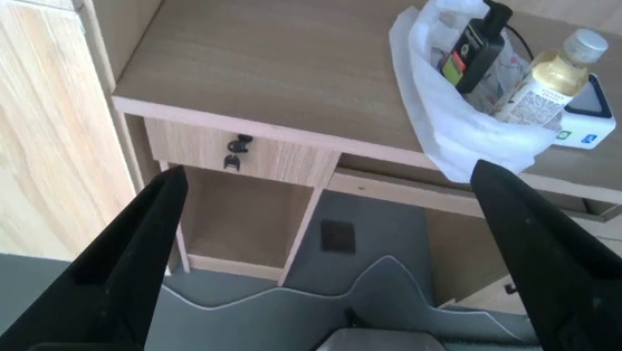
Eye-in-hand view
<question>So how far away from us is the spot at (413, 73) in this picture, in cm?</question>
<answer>54.2 cm or so.</answer>
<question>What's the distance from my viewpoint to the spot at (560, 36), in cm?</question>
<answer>Looks like 73.3 cm.</answer>
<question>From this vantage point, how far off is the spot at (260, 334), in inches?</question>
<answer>Somewhere near 39.3 in.</answer>
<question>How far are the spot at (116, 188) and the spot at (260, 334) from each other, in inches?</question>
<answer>23.3 in or so.</answer>
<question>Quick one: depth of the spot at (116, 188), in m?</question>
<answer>Approximately 0.647 m.</answer>
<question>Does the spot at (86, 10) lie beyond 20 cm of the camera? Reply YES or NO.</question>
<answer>YES</answer>
